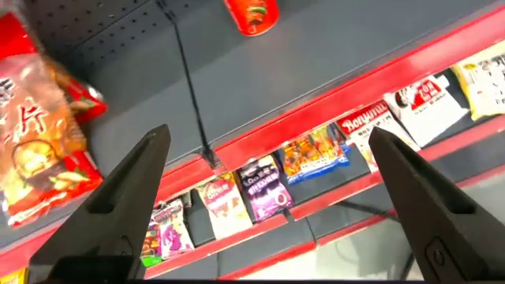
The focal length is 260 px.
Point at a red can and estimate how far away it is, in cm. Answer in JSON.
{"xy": [255, 13], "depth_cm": 34.5}
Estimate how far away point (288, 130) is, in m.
0.31
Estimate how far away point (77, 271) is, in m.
0.06
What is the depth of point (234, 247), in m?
1.06
